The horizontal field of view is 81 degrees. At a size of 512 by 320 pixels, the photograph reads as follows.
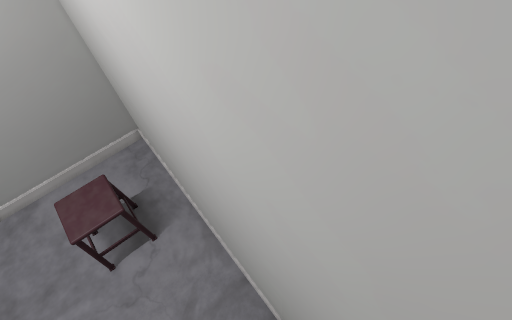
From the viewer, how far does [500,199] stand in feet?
0.401

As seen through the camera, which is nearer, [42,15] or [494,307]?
[494,307]

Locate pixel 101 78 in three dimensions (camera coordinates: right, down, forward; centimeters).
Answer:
(-93.2, -49.2, 182.1)

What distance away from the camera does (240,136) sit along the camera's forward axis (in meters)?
0.354

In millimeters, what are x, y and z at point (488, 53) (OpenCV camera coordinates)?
(74, -34, 96)

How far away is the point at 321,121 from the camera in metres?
0.196

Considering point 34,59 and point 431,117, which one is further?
point 34,59

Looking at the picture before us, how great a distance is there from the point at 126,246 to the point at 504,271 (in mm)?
1965

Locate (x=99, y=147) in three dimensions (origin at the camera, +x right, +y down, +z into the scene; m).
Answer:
(-1.103, -0.088, 2.127)

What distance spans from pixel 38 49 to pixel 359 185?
1.853 meters

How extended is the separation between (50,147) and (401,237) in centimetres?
219.7

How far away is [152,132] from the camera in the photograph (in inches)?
54.97

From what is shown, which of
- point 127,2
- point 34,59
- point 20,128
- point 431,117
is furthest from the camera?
point 20,128

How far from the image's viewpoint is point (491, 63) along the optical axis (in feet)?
0.318

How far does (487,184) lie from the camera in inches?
4.85

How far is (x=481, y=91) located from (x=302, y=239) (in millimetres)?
311

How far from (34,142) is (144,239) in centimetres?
87.8

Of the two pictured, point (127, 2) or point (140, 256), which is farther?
point (140, 256)

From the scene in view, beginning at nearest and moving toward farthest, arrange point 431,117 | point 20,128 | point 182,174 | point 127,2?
point 431,117 < point 127,2 < point 182,174 < point 20,128

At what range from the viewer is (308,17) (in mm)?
152

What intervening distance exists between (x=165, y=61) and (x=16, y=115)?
1.696 metres

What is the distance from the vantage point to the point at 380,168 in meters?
0.174

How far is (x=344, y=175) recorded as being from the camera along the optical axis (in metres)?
0.212
